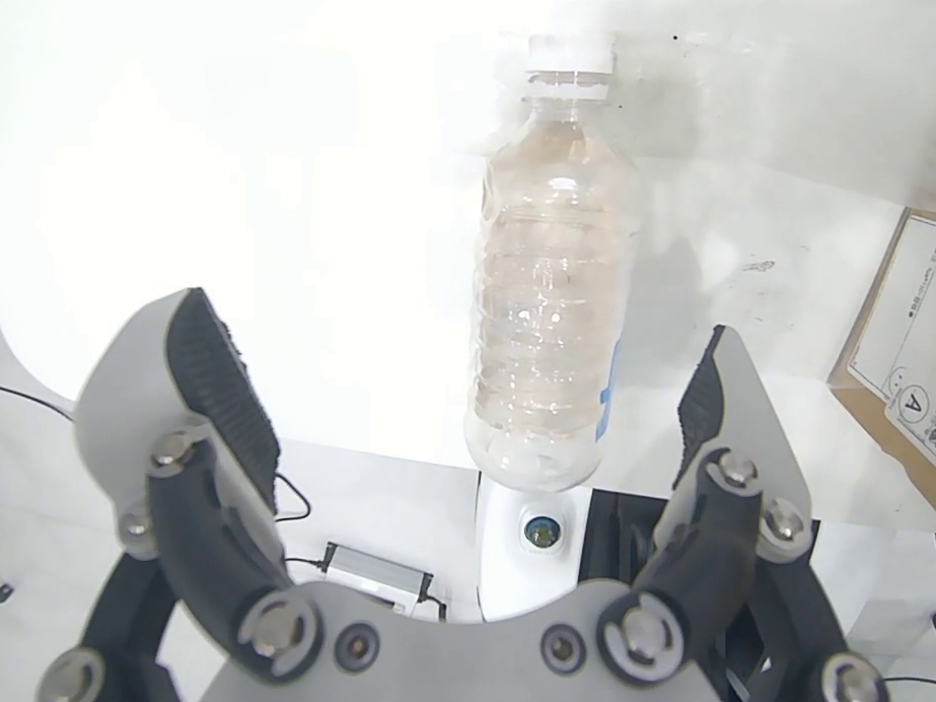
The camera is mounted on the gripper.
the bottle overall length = 7in.
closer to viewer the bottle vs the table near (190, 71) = The bottle.
